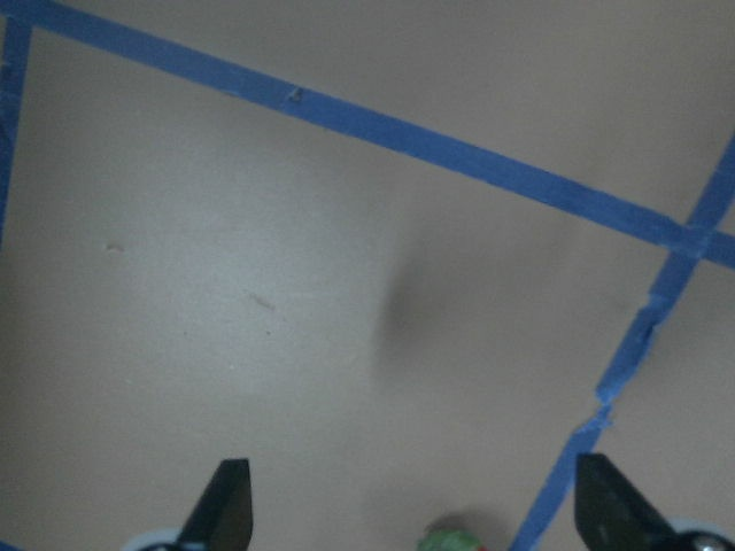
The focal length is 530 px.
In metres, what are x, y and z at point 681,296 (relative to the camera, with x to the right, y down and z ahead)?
(0.103, 0.006, 0.176)

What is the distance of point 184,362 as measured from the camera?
20.7 centimetres

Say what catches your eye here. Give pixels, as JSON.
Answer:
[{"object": "leafy cap", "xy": [450, 537]}]

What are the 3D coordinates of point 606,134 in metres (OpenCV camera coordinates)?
(0.074, -0.044, 0.166)

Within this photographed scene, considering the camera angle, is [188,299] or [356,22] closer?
[356,22]

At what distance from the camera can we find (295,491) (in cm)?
21.6

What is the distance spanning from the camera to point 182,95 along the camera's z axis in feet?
0.590

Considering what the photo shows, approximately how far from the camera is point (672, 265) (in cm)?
17.3

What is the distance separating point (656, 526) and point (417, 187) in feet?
0.376

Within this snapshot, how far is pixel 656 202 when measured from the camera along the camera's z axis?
169mm

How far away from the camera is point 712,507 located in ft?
0.638

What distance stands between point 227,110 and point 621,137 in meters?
0.127

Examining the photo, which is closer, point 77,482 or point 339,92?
point 339,92

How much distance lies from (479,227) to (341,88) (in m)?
0.064

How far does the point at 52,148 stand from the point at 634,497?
8.32 inches

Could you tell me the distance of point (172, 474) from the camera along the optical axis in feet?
0.729

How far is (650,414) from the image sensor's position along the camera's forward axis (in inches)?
7.40

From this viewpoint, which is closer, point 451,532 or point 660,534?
point 660,534
